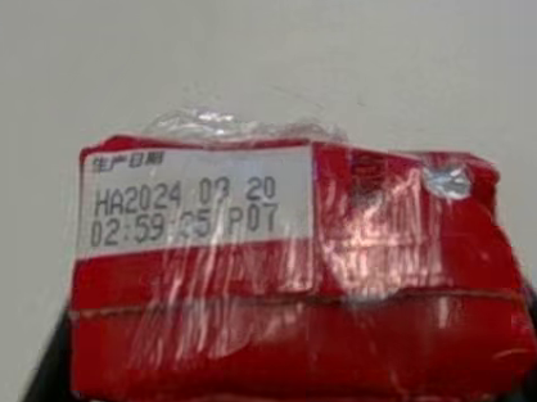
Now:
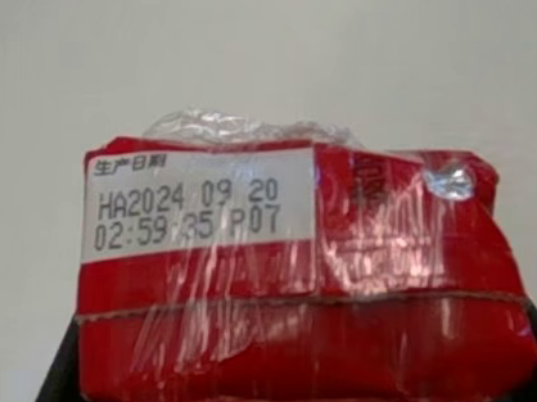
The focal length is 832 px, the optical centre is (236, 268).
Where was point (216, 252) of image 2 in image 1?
moved
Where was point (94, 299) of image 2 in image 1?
on the gripper
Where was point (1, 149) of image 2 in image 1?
hidden
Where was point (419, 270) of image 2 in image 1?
moved
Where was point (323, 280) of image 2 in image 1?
moved
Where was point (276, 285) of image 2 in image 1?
moved
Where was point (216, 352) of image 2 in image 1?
moved
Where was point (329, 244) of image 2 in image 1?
moved
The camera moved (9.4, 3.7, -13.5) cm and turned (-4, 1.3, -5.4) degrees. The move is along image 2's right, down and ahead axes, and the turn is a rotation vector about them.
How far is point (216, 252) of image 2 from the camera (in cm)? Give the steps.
Same point in image 1: it moved, so can't triangulate
Estimated depth ~ 7.5 cm
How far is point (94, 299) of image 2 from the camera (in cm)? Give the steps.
Same point in image 1: it moves with the camera, so can't triangulate
Estimated depth ~ 7.7 cm
